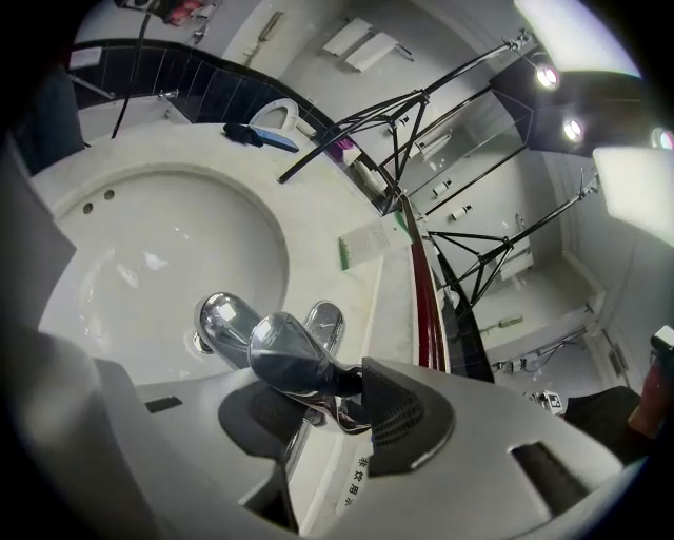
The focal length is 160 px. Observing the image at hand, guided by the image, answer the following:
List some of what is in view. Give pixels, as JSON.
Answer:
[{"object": "chrome faucet", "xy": [279, 353]}, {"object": "basin", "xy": [138, 265]}]

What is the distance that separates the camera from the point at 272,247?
0.260 m

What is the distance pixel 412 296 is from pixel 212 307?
0.283 metres

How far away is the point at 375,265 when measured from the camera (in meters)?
0.436

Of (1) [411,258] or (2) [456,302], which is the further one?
(2) [456,302]

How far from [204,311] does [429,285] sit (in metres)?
0.306

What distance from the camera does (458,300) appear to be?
127.6 cm

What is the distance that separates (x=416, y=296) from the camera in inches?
10.32

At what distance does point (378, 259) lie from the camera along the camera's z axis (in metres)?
0.465

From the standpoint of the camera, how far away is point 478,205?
0.931 m

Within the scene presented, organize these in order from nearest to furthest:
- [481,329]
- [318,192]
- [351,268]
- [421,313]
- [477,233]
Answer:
[421,313] < [351,268] < [318,192] < [477,233] < [481,329]

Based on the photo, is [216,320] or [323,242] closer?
[216,320]

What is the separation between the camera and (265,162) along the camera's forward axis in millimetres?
319

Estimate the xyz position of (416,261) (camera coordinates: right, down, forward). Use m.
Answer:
(0.176, -0.030, 0.339)

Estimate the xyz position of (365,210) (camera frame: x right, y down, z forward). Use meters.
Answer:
(0.111, -0.260, 0.619)

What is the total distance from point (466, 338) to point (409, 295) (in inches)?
64.04

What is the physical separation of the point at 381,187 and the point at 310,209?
2.430 ft

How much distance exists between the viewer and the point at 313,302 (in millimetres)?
241
